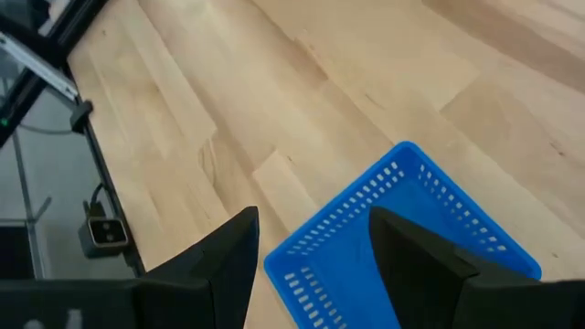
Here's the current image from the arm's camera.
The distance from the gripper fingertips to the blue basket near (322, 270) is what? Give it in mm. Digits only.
190
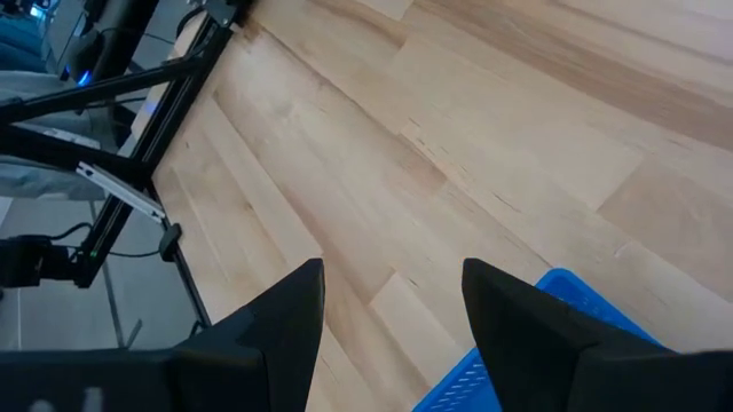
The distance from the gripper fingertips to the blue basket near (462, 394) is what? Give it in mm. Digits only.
200
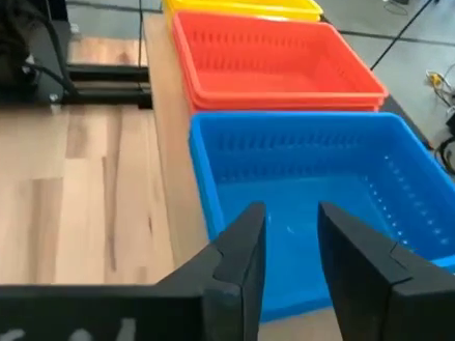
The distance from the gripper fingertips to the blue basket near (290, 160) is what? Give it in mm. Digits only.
137
